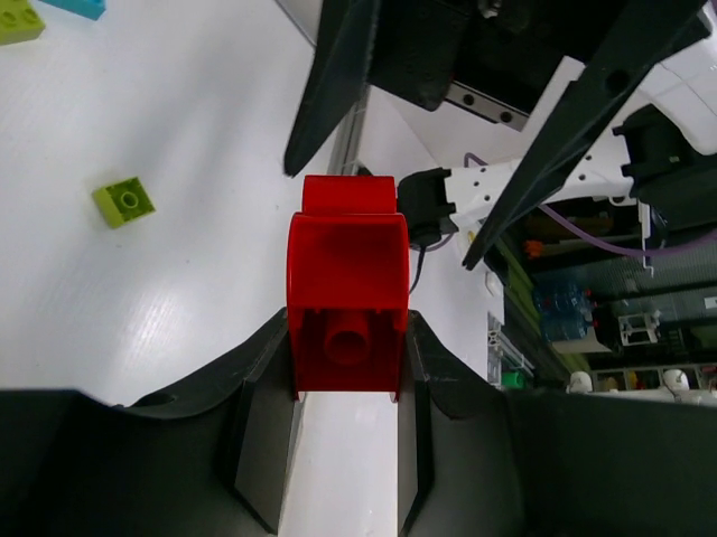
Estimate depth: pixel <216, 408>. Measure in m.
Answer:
Pixel <216, 408> is at a depth of 0.070 m.
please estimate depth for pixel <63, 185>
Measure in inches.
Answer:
The distance from the camera to pixel <63, 185> is 13.0 in.
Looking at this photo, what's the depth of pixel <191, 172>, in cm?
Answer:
Relative to the camera, pixel <191, 172> sits at a depth of 42.5 cm.
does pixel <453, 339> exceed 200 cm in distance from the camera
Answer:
no
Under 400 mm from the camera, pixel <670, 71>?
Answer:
yes
